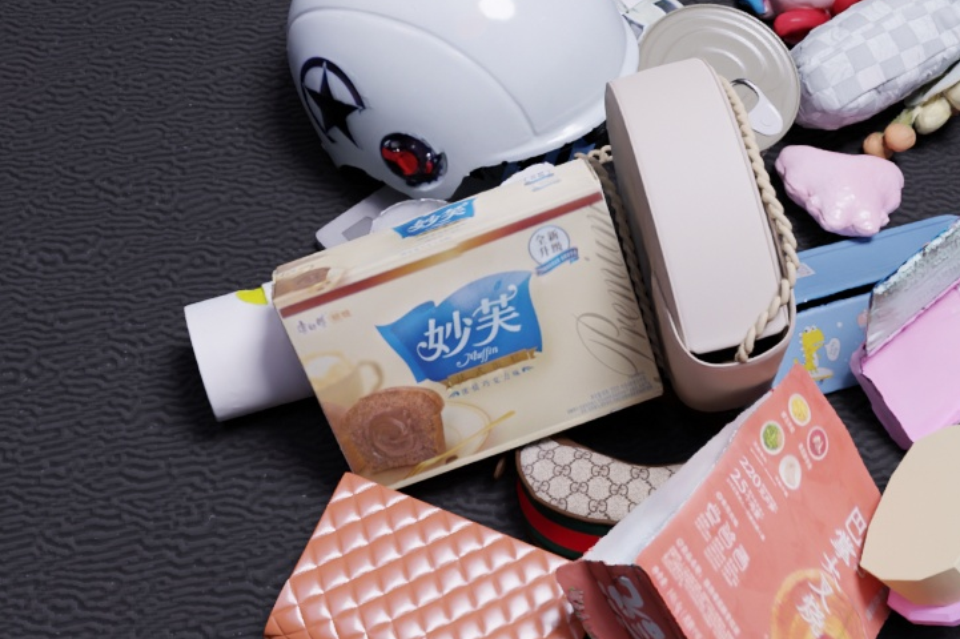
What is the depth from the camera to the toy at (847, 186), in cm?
93.4
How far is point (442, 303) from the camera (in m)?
0.735
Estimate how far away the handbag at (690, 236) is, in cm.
77.3
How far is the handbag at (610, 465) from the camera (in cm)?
80.4
